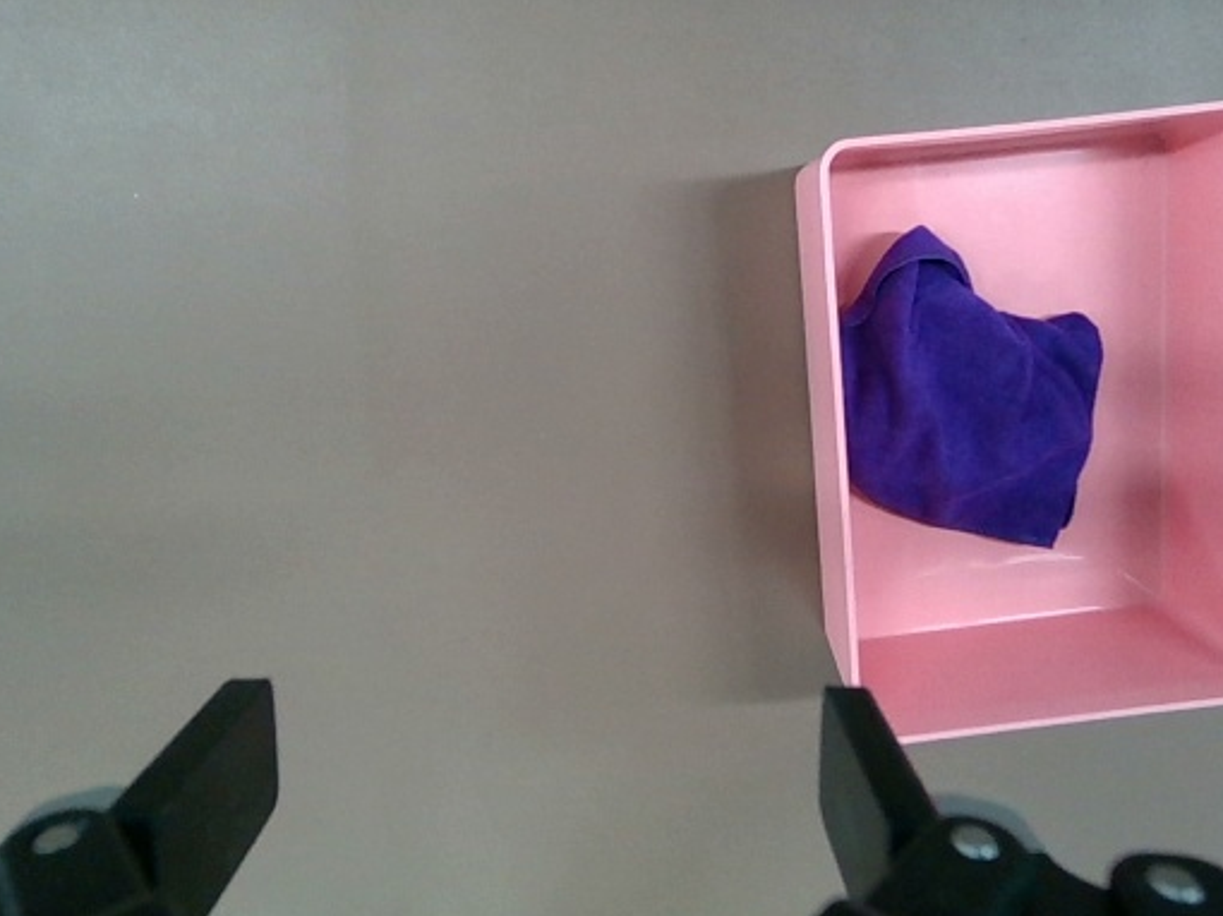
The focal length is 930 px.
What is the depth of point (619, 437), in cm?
57.0
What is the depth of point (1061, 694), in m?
0.524
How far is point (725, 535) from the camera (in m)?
0.584
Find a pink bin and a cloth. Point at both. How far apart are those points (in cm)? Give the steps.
Pink bin: pixel (1154, 221), depth ≈ 55.5 cm
Cloth: pixel (967, 399), depth ≈ 53.5 cm
Offset in the image plane ≈ 16.1 cm
Depth offset = 55.5 - 53.5 = 2.0 cm
Straight-line distance = √(offset in the image plane² + depth offset²) = √(16.1² + 2.0²) = 16.2 cm
